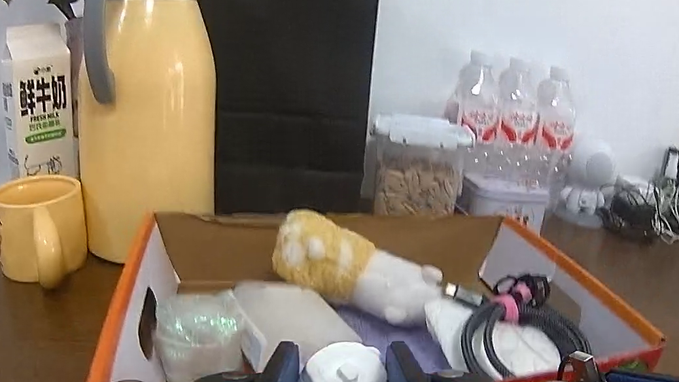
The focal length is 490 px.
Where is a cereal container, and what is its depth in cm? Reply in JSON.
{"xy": [418, 152], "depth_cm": 55.2}
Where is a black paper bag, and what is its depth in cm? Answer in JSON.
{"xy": [290, 16], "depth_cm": 50.6}
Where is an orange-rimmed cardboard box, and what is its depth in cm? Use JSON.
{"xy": [178, 252], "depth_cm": 39.5}
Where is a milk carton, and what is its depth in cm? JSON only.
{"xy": [36, 67], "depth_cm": 43.1}
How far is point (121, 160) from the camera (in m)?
0.401
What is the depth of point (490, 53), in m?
0.642
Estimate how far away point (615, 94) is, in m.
0.678
